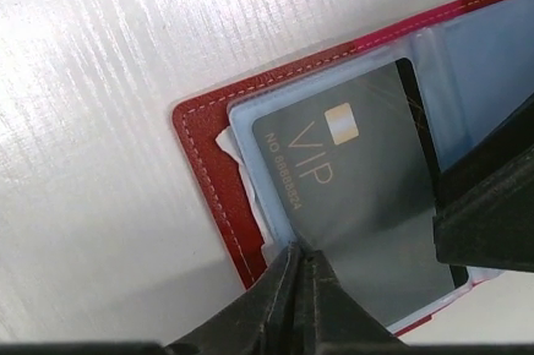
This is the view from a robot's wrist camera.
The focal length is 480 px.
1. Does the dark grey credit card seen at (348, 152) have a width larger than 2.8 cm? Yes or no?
Yes.
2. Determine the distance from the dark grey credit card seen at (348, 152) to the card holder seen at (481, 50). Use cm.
5.8 cm.
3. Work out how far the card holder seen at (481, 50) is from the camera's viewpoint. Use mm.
158 mm.
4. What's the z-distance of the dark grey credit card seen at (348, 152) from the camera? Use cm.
14.7 cm.
